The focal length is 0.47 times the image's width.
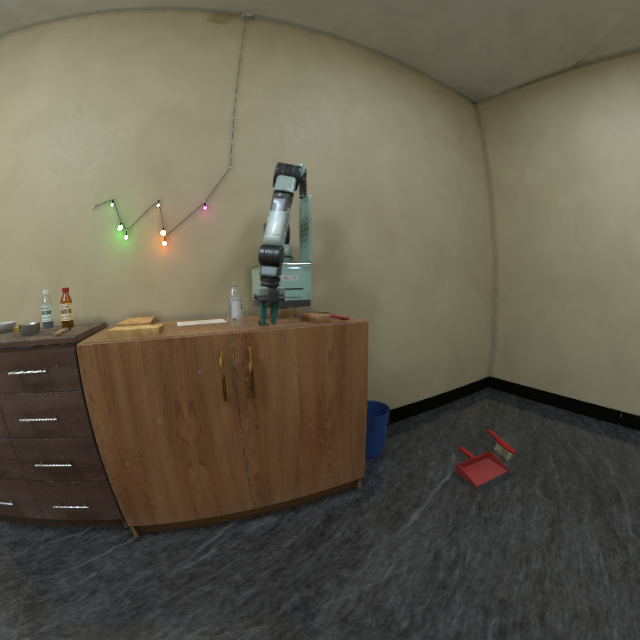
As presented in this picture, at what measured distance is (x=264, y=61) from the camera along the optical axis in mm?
1305

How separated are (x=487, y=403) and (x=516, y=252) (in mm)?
1272

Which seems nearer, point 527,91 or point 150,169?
point 150,169

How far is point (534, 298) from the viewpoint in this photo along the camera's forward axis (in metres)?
2.001

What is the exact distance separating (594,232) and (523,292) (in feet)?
2.632

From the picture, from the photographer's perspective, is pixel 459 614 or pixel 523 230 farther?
pixel 523 230

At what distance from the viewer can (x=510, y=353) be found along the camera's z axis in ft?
7.355

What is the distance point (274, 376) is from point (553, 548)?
50.24 inches

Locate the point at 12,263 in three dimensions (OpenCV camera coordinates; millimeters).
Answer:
(-1471, -270, 885)

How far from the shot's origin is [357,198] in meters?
1.662

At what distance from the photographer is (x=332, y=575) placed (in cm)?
75.9

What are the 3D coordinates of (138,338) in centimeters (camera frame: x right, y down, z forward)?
(-56.8, 5.8, 82.6)

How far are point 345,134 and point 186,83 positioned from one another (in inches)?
38.58

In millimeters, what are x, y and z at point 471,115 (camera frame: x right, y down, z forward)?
(1415, -1910, 2115)

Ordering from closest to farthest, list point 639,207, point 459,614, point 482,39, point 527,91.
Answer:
point 459,614
point 639,207
point 482,39
point 527,91

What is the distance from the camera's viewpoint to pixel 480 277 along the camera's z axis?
7.357 feet

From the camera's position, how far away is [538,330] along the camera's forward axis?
1.984 meters

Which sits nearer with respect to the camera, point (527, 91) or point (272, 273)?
point (272, 273)

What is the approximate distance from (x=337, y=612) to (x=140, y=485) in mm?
777

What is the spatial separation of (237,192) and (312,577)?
1658 mm

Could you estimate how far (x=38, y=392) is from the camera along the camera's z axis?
0.695 meters

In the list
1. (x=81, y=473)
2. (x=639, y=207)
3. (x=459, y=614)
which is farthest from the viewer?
(x=639, y=207)

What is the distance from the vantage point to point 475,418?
6.176 ft
